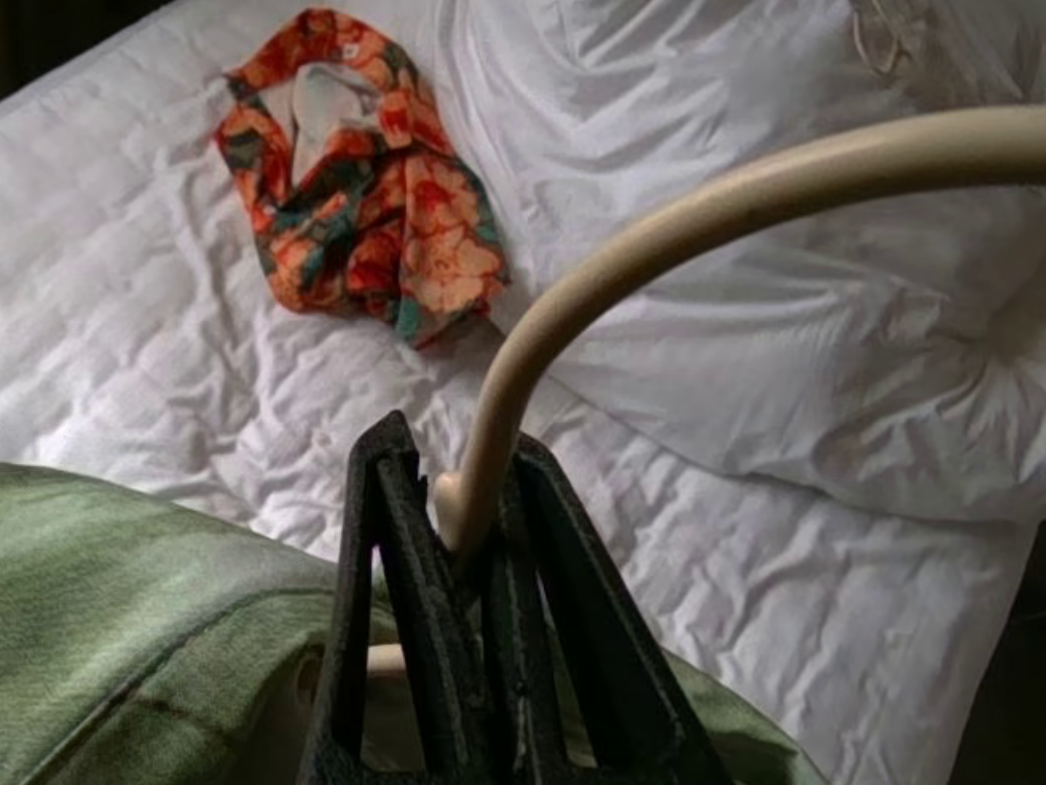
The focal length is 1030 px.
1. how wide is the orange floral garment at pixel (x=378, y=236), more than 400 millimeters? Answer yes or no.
no
